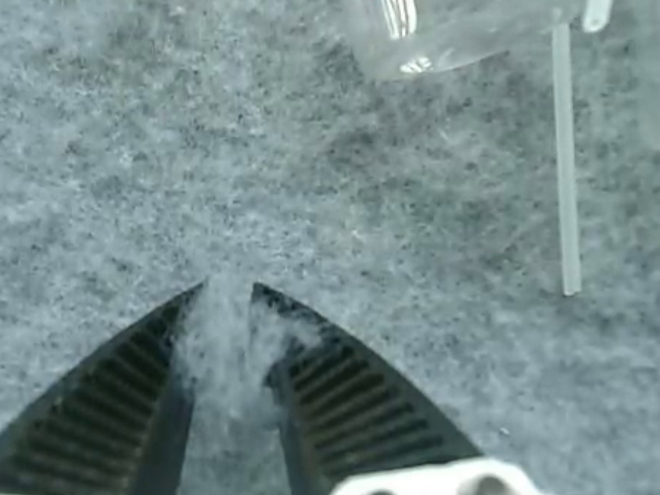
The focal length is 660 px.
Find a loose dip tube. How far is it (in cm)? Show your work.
Location: (564, 148)
Edges: (559, 25), (572, 295)
Apparent size = sqrt((572 - 559)**2 + (295 - 25)**2) = 270 px
Actual size ~ 5.5 cm
Depth = focal length * actual size / apparent size = 660 * 5.5 / 270 = 13.4 cm
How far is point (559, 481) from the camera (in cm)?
13.1
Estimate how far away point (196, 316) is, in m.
0.123
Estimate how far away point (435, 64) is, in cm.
13.8
